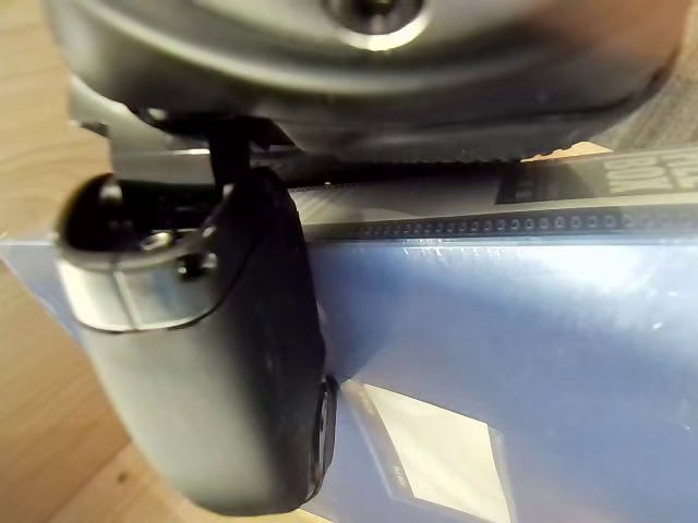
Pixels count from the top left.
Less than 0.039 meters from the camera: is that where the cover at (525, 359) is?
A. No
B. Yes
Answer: A
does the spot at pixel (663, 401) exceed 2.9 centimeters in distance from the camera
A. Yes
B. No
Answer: A
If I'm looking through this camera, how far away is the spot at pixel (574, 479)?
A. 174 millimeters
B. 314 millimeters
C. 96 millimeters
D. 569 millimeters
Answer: C
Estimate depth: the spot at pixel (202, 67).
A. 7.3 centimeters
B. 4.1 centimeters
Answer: B
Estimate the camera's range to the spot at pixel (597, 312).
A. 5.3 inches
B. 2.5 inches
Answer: B
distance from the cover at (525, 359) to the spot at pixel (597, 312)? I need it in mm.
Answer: 19 millimeters
